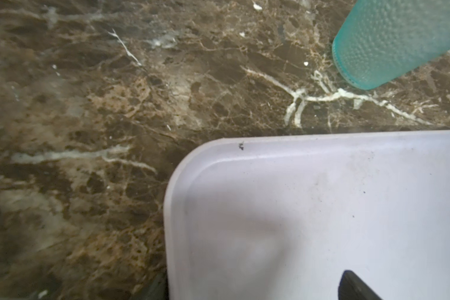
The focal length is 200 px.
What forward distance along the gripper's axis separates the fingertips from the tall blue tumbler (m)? 0.087
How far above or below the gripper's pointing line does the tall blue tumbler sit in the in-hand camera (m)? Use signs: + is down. -0.106
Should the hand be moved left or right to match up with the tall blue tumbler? right
